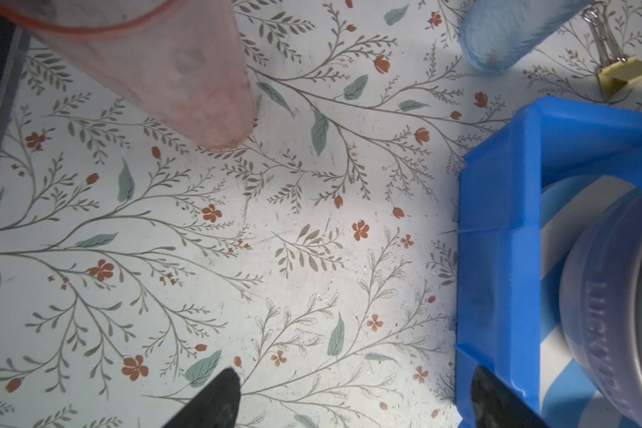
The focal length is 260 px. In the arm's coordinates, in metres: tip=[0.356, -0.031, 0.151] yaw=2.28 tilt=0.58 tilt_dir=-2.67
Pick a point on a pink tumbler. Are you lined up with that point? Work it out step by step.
Pink tumbler: pixel (159, 50)
Spot straight below the gripper: (326, 310)
Gap right in the picture ≈ -0.074 m
Gap up in the picture ≈ 0.118 m
Picture right, in the arm's axes = (cos(yaw), sin(yaw)) = (cos(2.28), sin(2.28)) = (-0.651, 0.759)
Picture up, in the arm's axes = (-sin(yaw), cos(yaw)) = (-0.759, -0.651)
Move = gap right · picture right + gap up · picture up = -0.074 · (-0.651, 0.759) + 0.118 · (-0.759, -0.651) = (-0.041, -0.133) m
Goal = tip + move = (0.356, -0.031) + (-0.041, -0.133) = (0.315, -0.164) m
Distance to move = √((-0.041)² + (-0.133)²) = 0.139 m
Lined up (within 0.02 m)? 0.139 ≥ 0.02, so no
